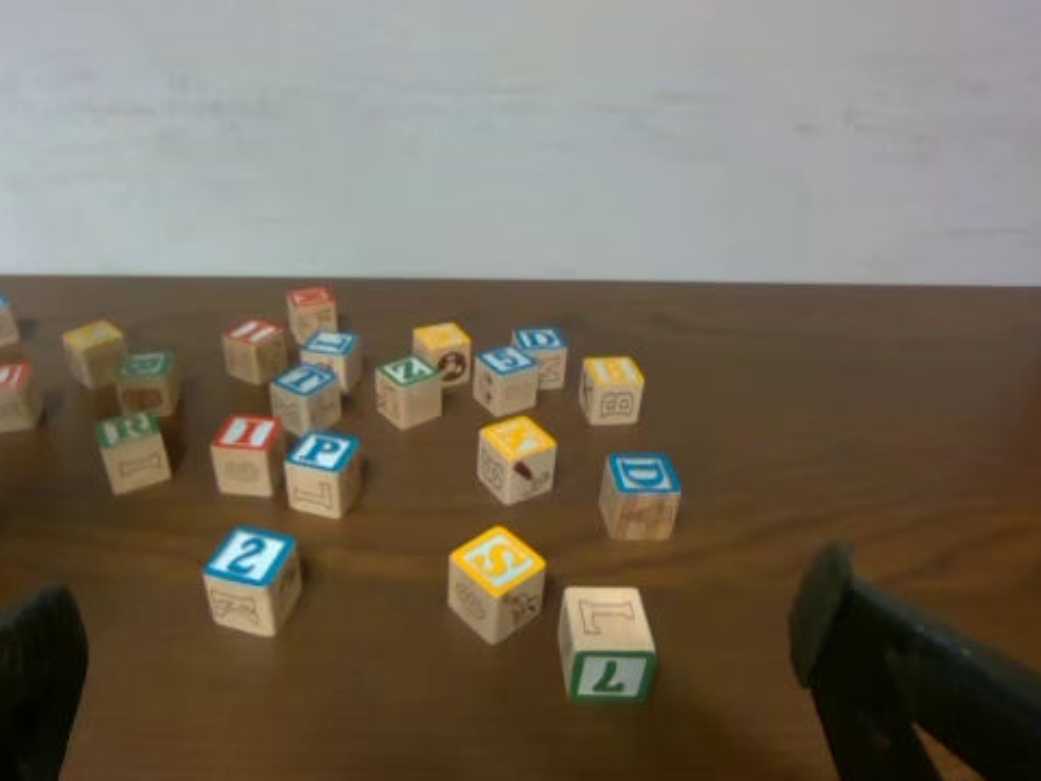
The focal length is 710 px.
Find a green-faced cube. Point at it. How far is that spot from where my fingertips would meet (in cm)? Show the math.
Where the fingertips would meet: at (429, 645), depth ~ 9.5 cm
Green-faced cube: at (603, 628), depth ~ 25.9 cm
Ahead = object depth - fingertip depth = 25.9 - 9.5 = 16.4 cm
Right of the fingertips ~ 6.4 cm
Down from the fingertips ~ 5.4 cm
Distance = sqrt(ahead**2 + right**2 + down**2) = sqrt(16.4**2 + 6.4**2 + 5.4**2) = 18.4 cm
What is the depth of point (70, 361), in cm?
45.7
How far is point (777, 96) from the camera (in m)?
0.534
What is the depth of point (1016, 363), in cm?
48.3
